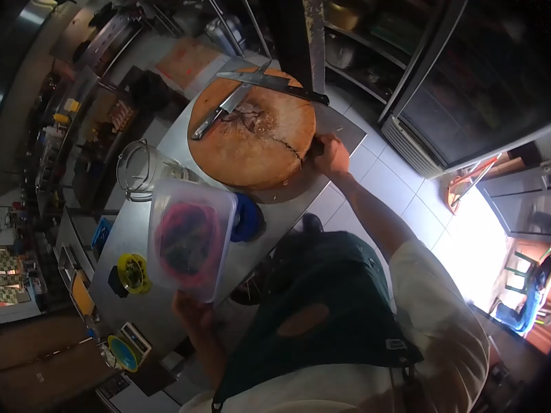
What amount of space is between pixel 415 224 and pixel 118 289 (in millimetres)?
1893

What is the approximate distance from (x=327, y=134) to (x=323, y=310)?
44.9 cm

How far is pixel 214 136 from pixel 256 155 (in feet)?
0.480

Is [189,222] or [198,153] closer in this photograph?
[189,222]

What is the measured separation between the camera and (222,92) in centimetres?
58.8

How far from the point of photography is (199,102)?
1.970ft

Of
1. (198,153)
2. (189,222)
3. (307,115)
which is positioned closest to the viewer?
(189,222)

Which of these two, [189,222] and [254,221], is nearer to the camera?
[189,222]

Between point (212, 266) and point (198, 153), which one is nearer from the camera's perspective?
point (212, 266)

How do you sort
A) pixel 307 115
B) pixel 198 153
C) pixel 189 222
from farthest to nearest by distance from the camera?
pixel 198 153 → pixel 307 115 → pixel 189 222

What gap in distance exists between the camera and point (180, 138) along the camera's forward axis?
705 millimetres

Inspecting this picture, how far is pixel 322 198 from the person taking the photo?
151.2 cm

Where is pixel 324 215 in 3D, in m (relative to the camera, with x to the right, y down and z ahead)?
(0.349, 0.062, 1.462)

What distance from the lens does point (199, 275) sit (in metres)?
0.385

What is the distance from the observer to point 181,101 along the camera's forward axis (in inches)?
66.49

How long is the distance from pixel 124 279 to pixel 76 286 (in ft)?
2.382

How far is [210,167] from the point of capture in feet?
1.920

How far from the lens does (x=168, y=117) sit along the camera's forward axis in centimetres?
175.3

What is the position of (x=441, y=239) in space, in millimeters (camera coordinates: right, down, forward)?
(1321, 252, 1275)

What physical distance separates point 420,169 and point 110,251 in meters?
1.966

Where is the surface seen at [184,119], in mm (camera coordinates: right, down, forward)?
(-342, -335, 701)

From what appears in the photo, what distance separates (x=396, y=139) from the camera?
121.7cm

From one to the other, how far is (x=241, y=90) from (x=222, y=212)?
42.0 cm
